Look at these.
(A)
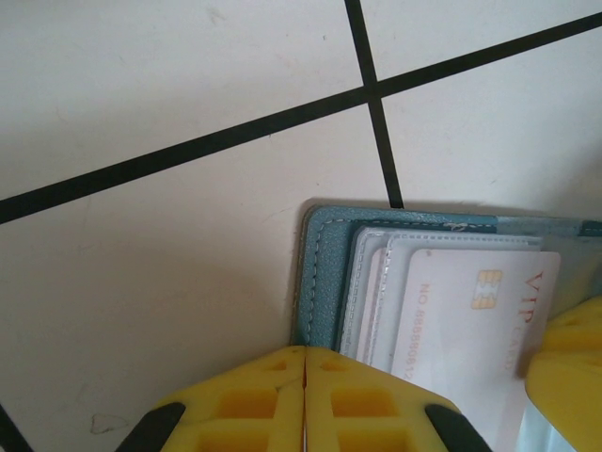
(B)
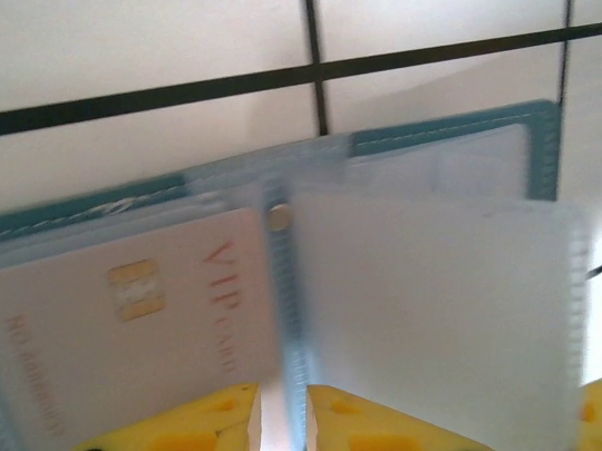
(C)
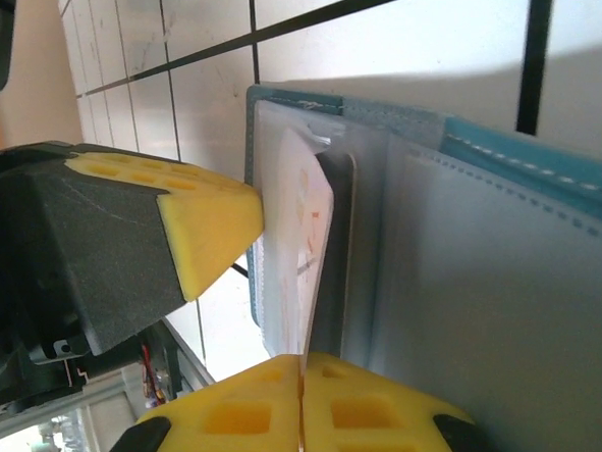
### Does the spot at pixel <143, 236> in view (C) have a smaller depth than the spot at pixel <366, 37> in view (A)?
no

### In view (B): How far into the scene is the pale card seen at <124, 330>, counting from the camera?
about 8.5 centimetres

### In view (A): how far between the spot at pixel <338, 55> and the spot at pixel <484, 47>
about 4.4 centimetres

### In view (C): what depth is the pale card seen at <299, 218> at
about 11.2 centimetres

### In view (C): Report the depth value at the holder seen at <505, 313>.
about 7.5 centimetres

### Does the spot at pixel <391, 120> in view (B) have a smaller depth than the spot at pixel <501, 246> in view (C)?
no

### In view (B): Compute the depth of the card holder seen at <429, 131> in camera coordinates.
about 12.6 centimetres

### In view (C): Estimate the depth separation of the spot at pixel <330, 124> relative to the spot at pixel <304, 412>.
about 4.6 centimetres

